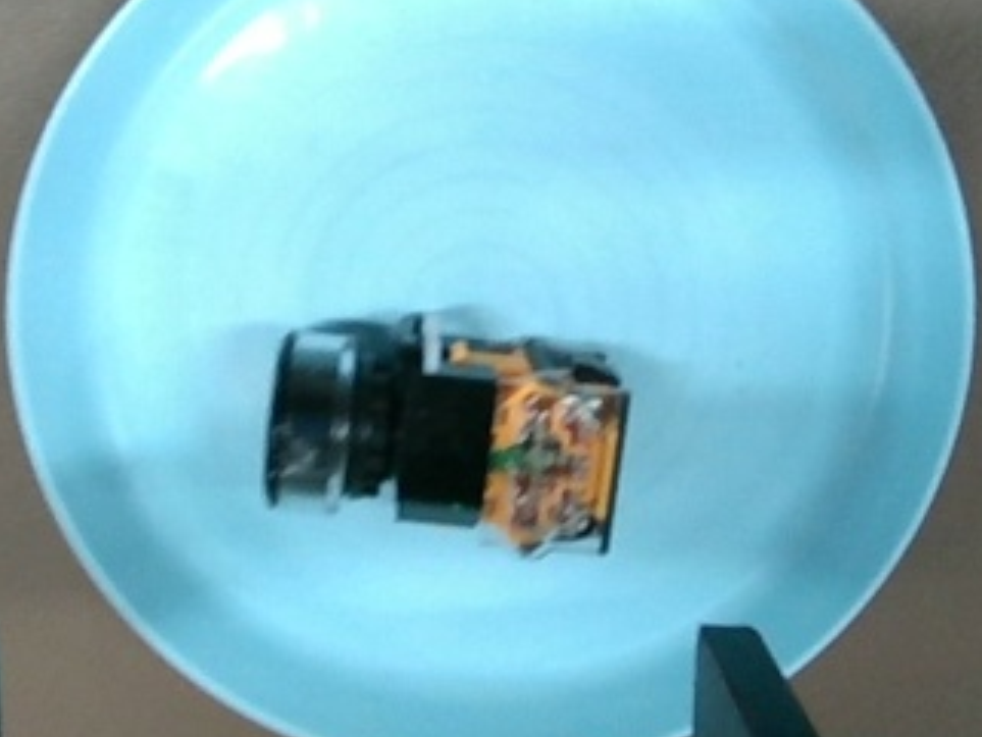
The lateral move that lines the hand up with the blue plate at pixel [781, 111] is 0.081 m right.
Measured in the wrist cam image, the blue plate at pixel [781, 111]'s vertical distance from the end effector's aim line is 0.082 m up.
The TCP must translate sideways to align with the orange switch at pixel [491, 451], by 0.023 m right.
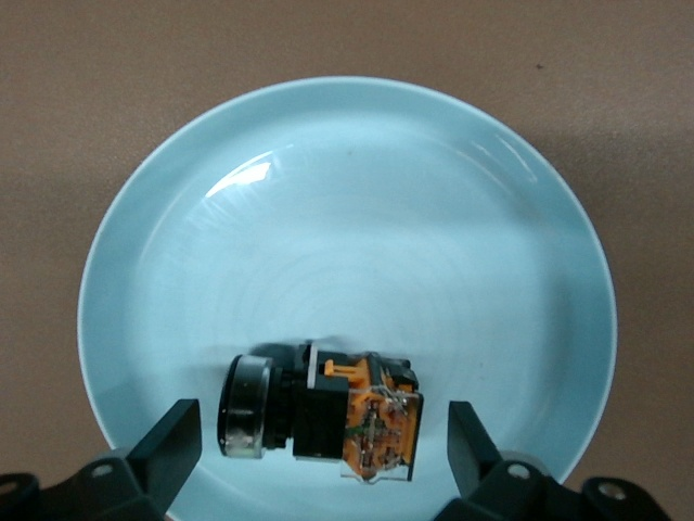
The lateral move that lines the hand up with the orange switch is 0.002 m right.
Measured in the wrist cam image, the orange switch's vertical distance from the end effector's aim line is 0.014 m up.
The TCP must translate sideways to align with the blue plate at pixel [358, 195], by 0.013 m right.
